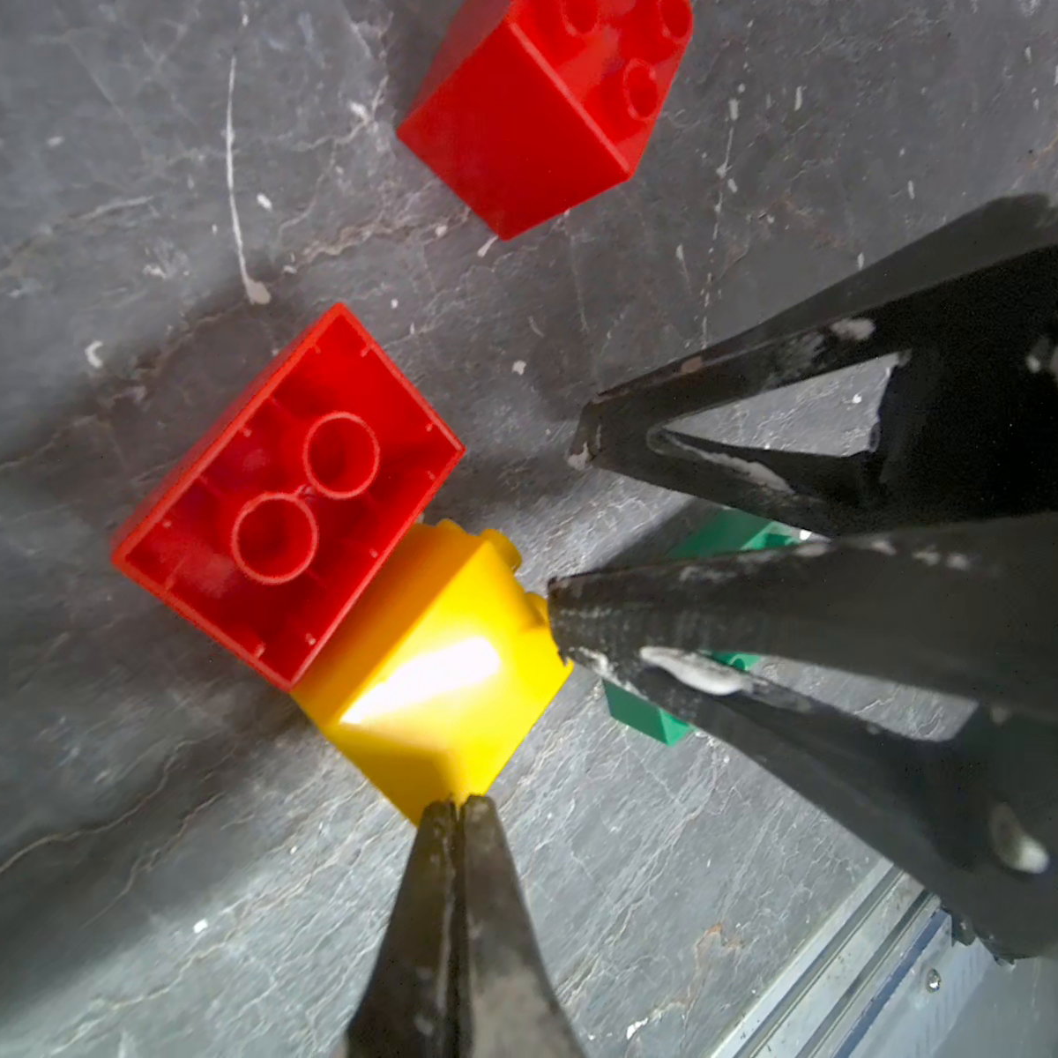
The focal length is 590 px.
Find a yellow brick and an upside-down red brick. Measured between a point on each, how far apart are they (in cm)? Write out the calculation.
Yellow brick: pixel (439, 677), depth ≈ 9.7 cm
Upside-down red brick: pixel (286, 499), depth ≈ 9.1 cm
Difference across the image ≈ 3.6 cm
Depth difference = 9.7 - 9.1 = 0.6 cm
Distance = √(difference across the image² + depth difference²) = √(3.6² + 0.6²) = 3.6 cm
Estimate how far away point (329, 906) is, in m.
0.122
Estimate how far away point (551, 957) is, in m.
0.156
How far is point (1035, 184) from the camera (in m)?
0.318
